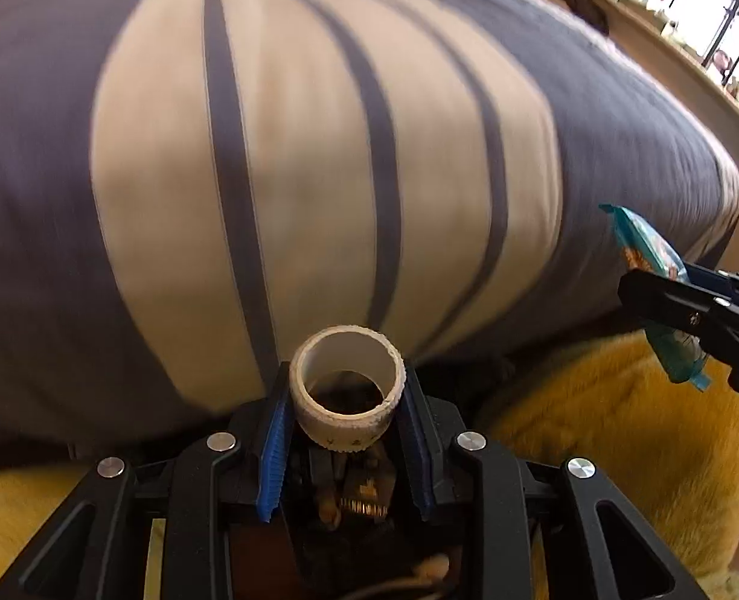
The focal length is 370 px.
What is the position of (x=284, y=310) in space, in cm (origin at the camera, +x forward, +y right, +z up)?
(14.2, -3.3, -0.4)

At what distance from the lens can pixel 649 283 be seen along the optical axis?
118 millimetres

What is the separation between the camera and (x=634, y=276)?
0.411 feet

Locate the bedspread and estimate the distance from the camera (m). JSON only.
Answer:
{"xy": [285, 130], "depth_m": 0.112}

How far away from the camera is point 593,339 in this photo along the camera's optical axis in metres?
0.39

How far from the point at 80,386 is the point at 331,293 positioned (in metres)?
0.12

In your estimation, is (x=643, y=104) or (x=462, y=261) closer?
(x=462, y=261)

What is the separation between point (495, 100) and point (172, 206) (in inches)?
5.52

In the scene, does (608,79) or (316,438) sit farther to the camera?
(608,79)

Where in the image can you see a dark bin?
(359, 541)

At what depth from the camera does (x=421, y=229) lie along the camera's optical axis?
144 millimetres

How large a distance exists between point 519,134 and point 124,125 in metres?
0.16

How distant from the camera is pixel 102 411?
147 mm

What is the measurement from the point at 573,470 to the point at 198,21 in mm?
224

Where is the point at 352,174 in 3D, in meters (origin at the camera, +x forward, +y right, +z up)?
(0.125, -0.006, 0.044)

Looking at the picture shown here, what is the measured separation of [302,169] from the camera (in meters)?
0.12

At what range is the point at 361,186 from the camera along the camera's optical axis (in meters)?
0.13

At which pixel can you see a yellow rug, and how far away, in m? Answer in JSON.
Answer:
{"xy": [617, 433], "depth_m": 0.278}

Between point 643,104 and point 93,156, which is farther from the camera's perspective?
point 643,104

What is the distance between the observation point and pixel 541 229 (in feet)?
0.55
